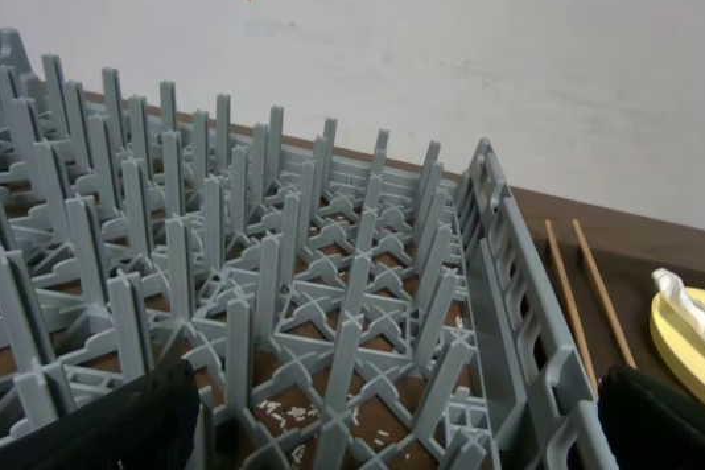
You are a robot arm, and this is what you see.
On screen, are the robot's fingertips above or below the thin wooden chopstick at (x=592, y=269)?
Below
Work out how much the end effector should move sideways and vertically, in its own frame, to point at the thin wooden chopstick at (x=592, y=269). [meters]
Right 0.198 m, then down 0.157 m
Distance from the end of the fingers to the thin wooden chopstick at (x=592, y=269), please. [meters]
Around 0.401 m
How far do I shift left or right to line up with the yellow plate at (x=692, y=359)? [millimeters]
Right 259 mm
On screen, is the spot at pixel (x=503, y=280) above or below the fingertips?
Above
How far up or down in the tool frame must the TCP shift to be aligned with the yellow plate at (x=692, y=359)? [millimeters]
Down 194 mm
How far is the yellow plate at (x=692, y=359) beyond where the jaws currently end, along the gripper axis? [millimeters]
Around 219 mm
